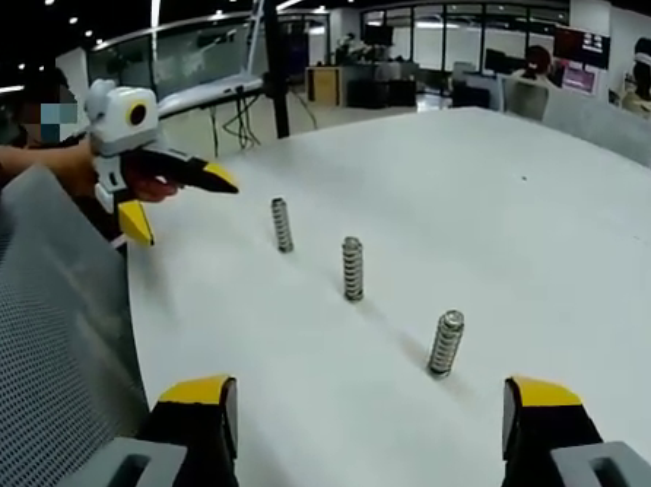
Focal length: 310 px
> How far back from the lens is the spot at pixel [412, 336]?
around 21.8 cm
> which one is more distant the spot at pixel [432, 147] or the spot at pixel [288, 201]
the spot at pixel [432, 147]
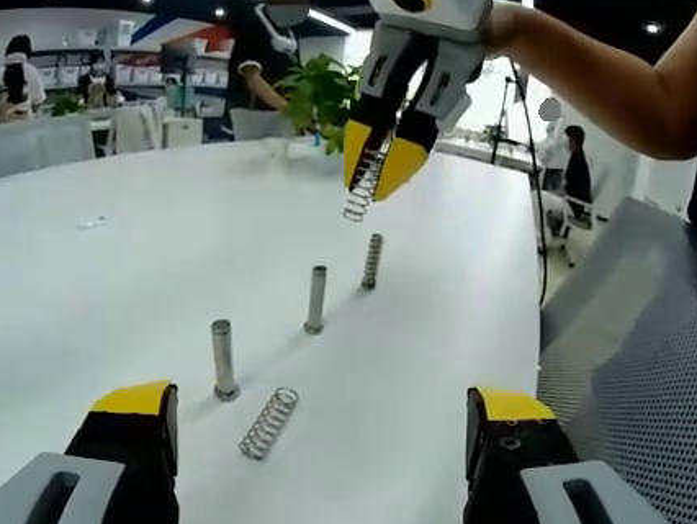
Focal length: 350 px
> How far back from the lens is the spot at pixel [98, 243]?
around 36.1 cm
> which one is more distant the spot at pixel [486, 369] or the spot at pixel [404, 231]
the spot at pixel [404, 231]
